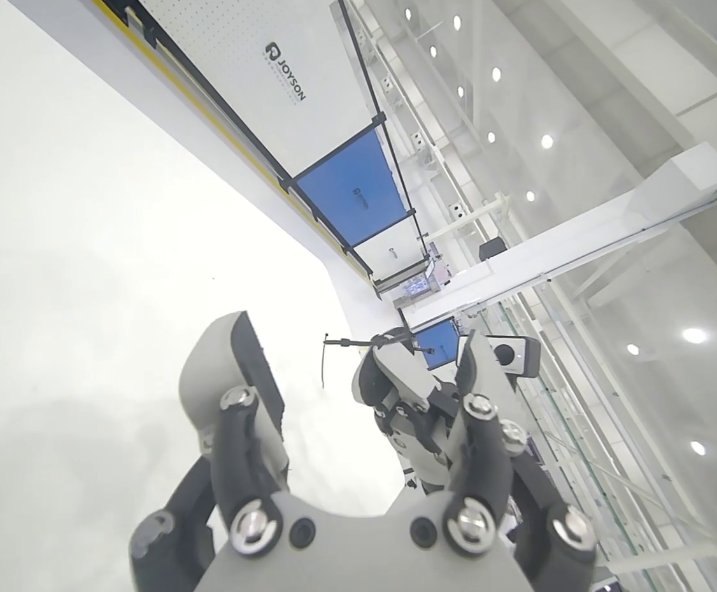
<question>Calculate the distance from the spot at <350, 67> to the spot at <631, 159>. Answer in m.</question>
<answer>3.600 m.</answer>
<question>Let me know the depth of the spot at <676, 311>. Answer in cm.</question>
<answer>335.4 cm.</answer>
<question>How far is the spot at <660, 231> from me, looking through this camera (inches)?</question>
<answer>117.8 in.</answer>
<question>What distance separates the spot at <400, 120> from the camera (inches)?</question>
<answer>241.6 in.</answer>
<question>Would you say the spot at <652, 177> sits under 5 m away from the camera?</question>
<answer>Yes.</answer>
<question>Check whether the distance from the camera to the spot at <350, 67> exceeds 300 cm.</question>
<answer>No.</answer>
